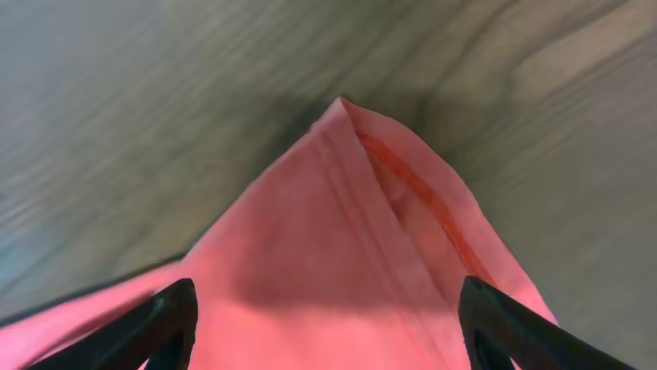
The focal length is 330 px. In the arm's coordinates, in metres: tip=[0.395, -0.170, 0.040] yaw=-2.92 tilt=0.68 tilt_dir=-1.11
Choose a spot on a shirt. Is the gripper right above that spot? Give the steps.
Shirt: at (339, 236)
Spot straight below the gripper: (347, 291)
Gap right in the picture ≈ -0.002 m
Gap up in the picture ≈ 0.022 m
Picture right, in the arm's axes = (cos(yaw), sin(yaw)) = (cos(-2.92), sin(-2.92)) = (-0.976, -0.220)
Picture up, in the arm's axes = (-sin(yaw), cos(yaw)) = (0.220, -0.976)
Move = gap right × picture right + gap up × picture up = -0.002 × (-0.976, -0.220) + 0.022 × (0.220, -0.976) = (0.007, -0.021) m
Target = tip + move = (0.395, -0.170) + (0.007, -0.021) = (0.402, -0.191) m
Distance to move = √(0.007² + (-0.021)²) = 0.022 m
Lined up (within 0.02 m)? 0.022 ≥ 0.02, so no
